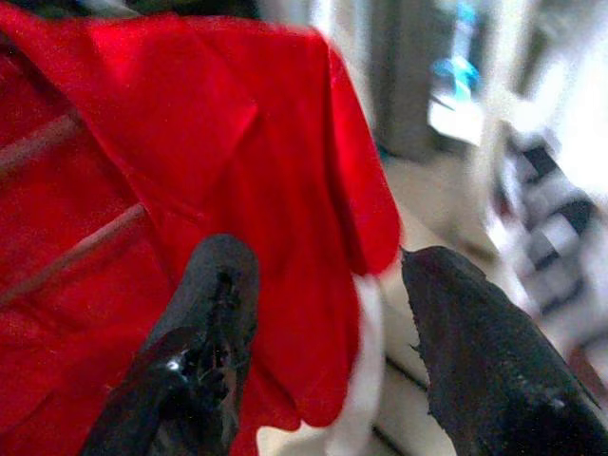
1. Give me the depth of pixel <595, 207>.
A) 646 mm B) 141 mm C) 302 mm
C
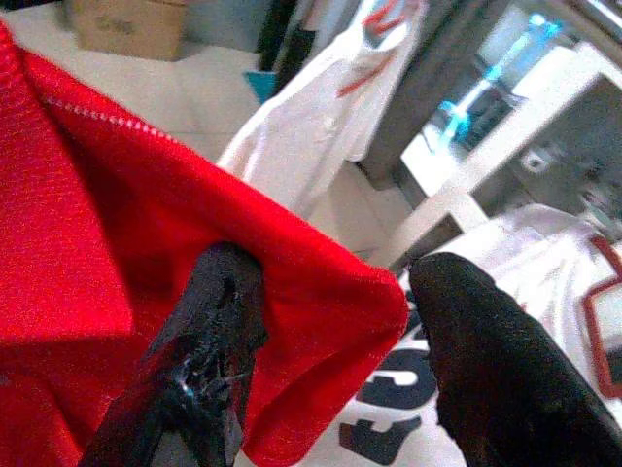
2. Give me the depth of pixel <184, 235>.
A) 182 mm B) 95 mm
B
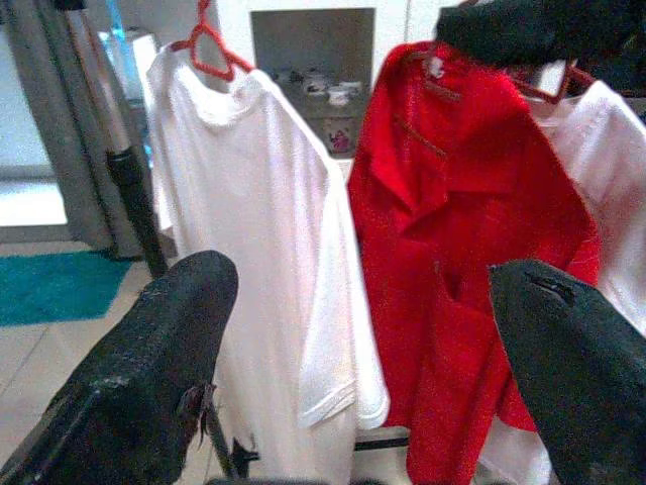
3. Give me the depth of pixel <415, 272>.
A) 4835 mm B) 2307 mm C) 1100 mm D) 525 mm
D
